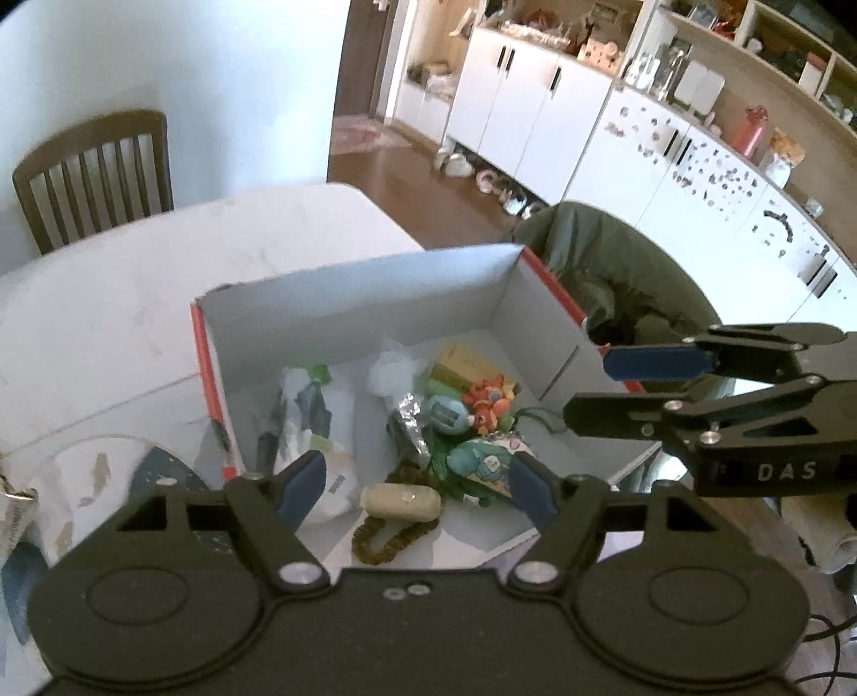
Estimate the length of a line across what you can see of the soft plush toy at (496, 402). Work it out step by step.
True span ≈ 3.8 cm
Endpoints: (472, 413), (514, 394)
Span in pixels = √((514 - 472)² + (413 - 394)²) = 46 px
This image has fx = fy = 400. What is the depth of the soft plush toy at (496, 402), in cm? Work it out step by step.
Depth = focal length · true span / span in pixels = 400 · 3.8 / 46 = 33.0 cm
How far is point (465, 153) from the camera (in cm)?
225.2
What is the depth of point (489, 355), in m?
0.40
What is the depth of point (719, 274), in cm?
128.0
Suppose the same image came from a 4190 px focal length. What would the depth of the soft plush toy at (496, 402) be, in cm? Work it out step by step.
Depth = focal length · true span / span in pixels = 4190 · 3.8 / 46 = 346.1 cm
